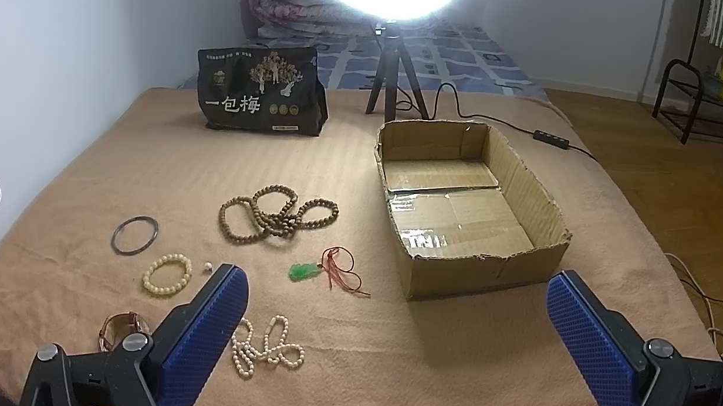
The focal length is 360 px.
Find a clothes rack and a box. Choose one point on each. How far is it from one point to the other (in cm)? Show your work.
Clothes rack: at (689, 121), depth ≈ 138.1 cm
Box: at (474, 221), depth ≈ 42.4 cm
Difference across the image ≈ 144.2 cm
Depth difference = 138.1 − 42.4 = 95.7 cm
Straight-line distance = √(difference across the image² + depth difference²) = √(144.2² + 95.7²) = 173.1 cm
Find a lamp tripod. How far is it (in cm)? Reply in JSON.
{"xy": [392, 50], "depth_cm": 57.3}
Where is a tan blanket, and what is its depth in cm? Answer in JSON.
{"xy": [458, 404], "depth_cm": 23.8}
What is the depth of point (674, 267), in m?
0.756
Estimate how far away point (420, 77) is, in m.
0.936
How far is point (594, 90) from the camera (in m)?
1.916
